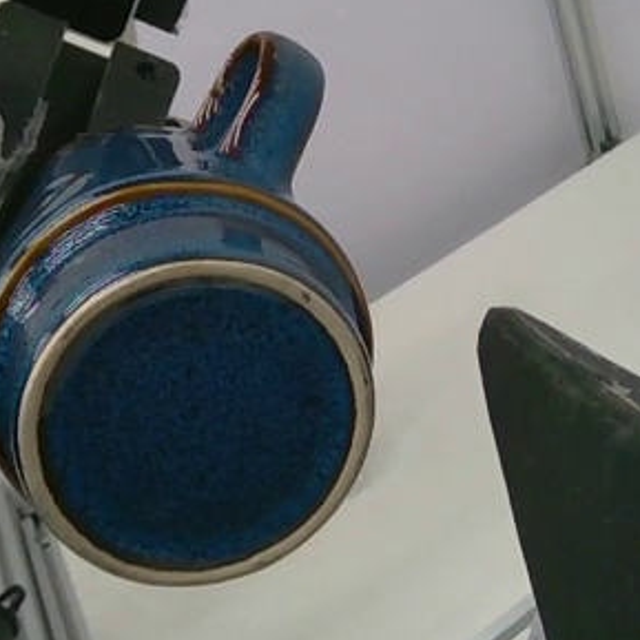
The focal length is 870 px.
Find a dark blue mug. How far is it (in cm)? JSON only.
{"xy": [178, 413], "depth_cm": 11.9}
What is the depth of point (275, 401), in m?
0.12
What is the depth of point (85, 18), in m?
0.29
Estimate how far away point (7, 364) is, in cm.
12.3
